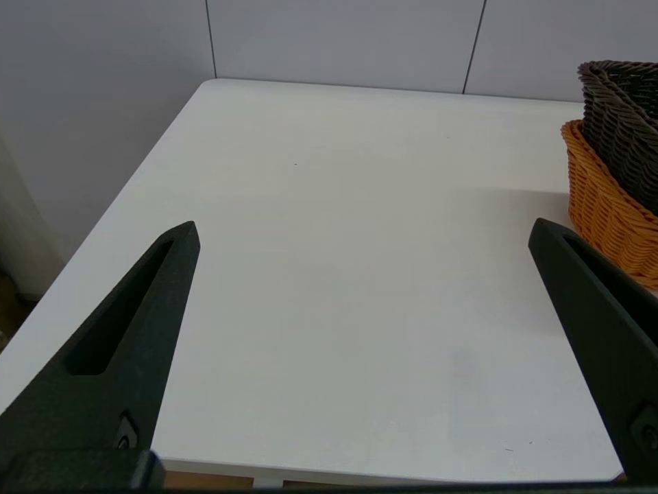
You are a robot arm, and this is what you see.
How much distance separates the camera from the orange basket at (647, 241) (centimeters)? 32.8 cm.
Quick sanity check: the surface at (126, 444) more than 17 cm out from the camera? Nope.
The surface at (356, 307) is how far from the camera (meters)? 0.361 m.
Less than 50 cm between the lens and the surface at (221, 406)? Yep.
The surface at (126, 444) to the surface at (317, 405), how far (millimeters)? 235 mm.
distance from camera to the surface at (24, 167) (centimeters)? 86.3 cm.
